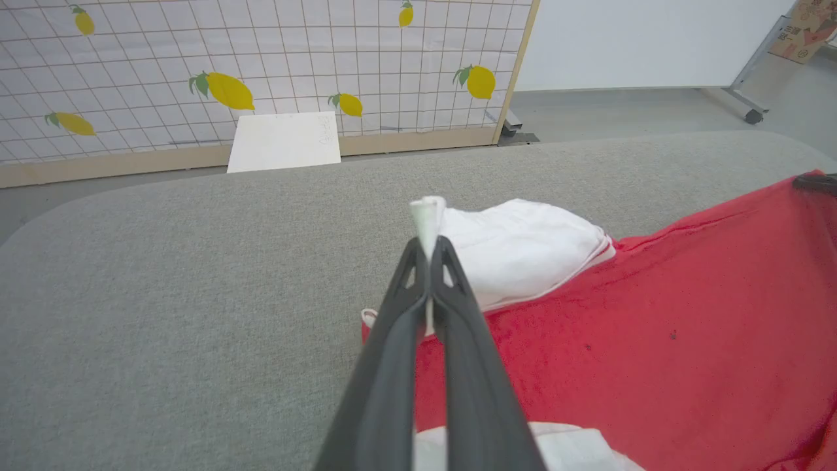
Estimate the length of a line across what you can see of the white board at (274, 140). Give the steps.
True size ~ 20.4 cm
Opposite edges: (232, 144), (337, 136)
Size in pixels = sqrt((337 - 232)**2 + (144 - 136)**2) = 105 px
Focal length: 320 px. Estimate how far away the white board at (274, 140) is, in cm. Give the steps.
Depth = focal length * true size / size in pixels = 320 * 20.4 / 105 = 62.2 cm
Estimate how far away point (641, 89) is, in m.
1.078
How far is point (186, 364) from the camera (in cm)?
19.1
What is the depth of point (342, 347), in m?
0.202
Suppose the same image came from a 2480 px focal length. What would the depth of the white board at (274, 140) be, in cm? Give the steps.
Depth = focal length * true size / size in pixels = 2480 * 20.4 / 105 = 481.8 cm
